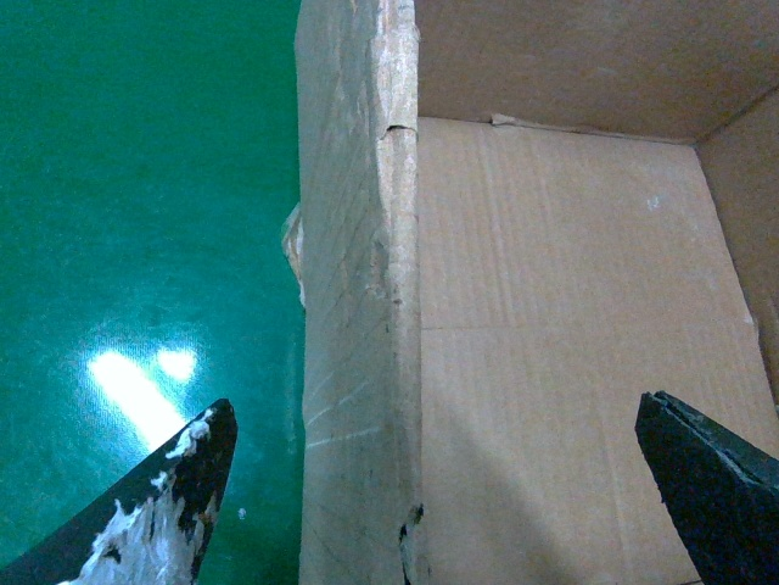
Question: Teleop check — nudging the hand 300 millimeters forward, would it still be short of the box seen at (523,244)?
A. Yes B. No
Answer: B

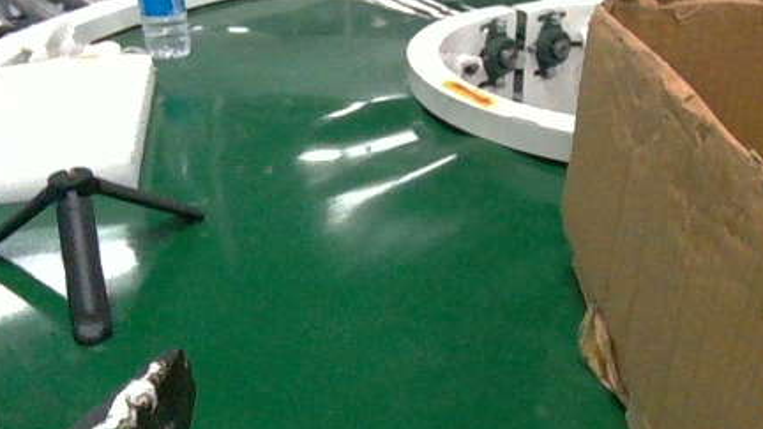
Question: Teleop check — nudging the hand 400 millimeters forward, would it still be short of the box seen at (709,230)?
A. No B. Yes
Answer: A

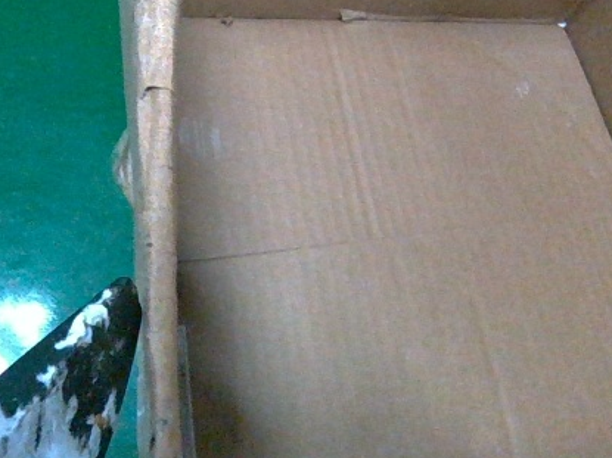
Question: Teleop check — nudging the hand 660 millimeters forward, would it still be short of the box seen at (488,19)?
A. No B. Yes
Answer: A

